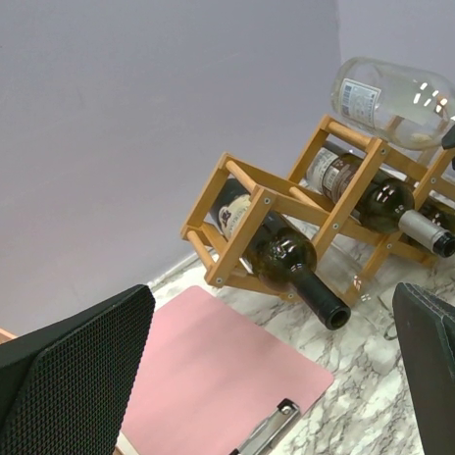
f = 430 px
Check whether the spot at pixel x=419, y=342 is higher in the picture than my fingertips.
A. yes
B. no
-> B
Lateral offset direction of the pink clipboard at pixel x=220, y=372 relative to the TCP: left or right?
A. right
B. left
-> B
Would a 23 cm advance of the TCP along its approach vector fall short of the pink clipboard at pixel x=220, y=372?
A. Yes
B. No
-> B
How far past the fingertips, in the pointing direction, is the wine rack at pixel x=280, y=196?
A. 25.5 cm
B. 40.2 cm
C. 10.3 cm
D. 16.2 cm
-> A
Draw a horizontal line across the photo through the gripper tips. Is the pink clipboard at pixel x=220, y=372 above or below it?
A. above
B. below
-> B
